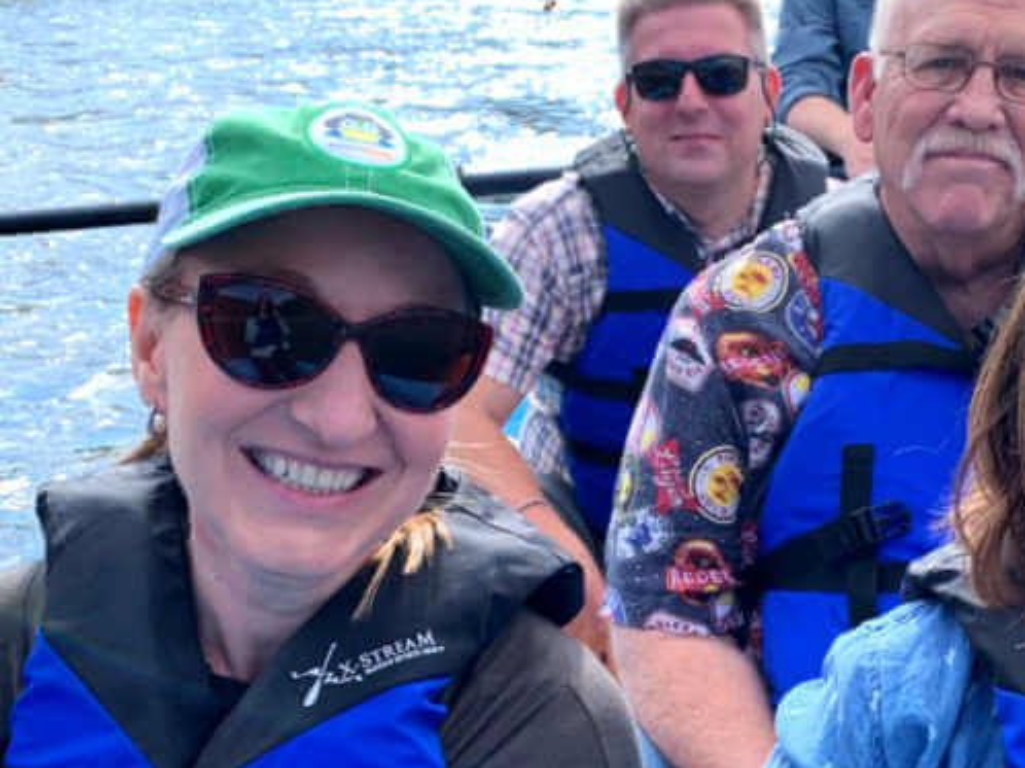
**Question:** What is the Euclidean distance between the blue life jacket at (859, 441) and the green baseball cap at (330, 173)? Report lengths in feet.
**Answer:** 2.4 ft

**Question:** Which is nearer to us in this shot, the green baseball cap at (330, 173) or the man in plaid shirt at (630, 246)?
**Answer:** the green baseball cap

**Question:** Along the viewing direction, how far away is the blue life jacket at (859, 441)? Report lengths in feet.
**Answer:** 7.9 ft

